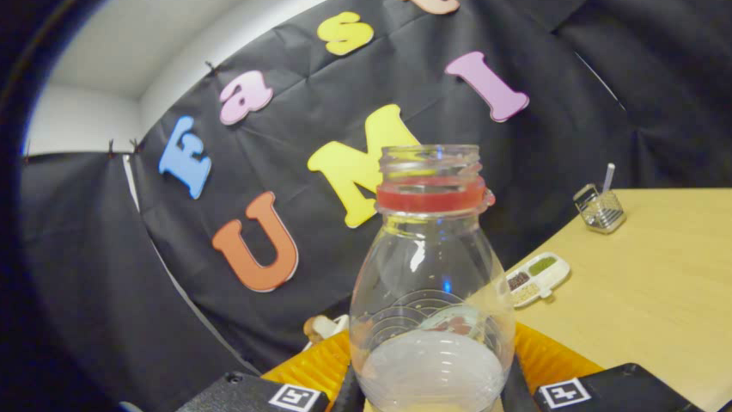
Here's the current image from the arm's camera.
### how far the small divided tray near [537, 278] from the spot at pixel [511, 111]
Looks like 59.4 centimetres.

### Tell me how much more distant the spot at pixel [511, 111] is than the small divided tray near [537, 278].
by 28.5 centimetres

### Distance of the spot at pixel [554, 208] relative to the spot at pixel [372, 343]?
81.7 centimetres or so.

### What's the depth of the spot at pixel [372, 343] in this frame?
The spot at pixel [372, 343] sits about 9.1 centimetres away.

### Give an estimate of the distance between the spot at pixel [247, 223] and the spot at pixel [667, 221].
That's roughly 110.7 centimetres.

### The spot at pixel [554, 208] or the spot at pixel [667, 221]: which one is nearer the camera?
Going with the spot at pixel [667, 221].

### 50 centimetres: is the spot at pixel [223, 261] farther than that from the camera? Yes or no?
yes

### How far into the scene is the spot at pixel [247, 223], counting from the camera?
It's 88.6 centimetres away.

